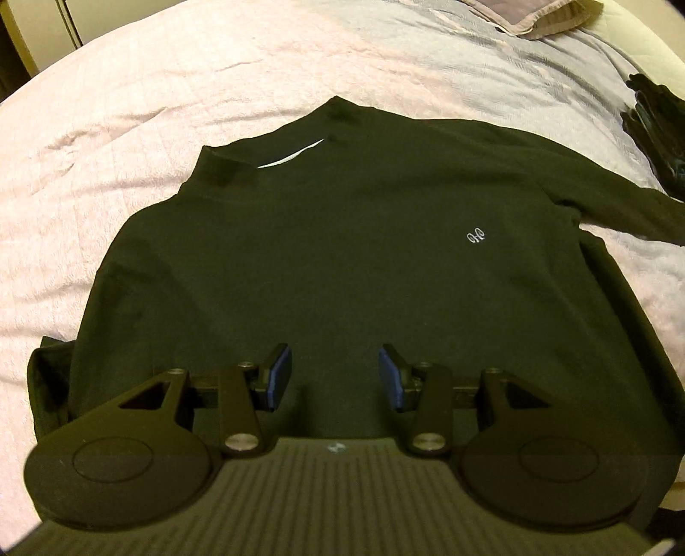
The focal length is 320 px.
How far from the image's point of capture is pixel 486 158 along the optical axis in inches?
11.27

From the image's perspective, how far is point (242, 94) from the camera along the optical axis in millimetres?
327

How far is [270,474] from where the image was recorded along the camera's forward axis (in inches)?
2.10

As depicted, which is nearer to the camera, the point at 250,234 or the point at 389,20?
the point at 250,234

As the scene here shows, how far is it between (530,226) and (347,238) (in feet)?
0.548

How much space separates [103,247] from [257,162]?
0.548 feet

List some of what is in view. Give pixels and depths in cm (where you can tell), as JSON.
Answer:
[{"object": "shirt", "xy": [342, 239], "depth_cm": 24.1}, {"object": "bed", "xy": [171, 77], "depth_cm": 35.3}, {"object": "small pale logo", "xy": [475, 236], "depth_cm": 24.5}, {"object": "pillow", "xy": [534, 16]}]

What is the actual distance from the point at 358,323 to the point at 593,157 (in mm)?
417

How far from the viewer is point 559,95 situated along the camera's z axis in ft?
1.268

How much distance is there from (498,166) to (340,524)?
0.328m

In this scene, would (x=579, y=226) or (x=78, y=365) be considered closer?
(x=78, y=365)

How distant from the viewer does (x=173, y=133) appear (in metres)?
0.299

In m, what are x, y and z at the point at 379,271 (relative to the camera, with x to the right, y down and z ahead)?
(0.028, -0.009, 0.229)

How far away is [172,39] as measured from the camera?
0.415 meters

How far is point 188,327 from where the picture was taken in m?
0.207

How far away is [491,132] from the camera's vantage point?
30.6cm

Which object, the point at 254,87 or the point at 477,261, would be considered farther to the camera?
the point at 254,87

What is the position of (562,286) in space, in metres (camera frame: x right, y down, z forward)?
(0.187, 0.002, 0.226)
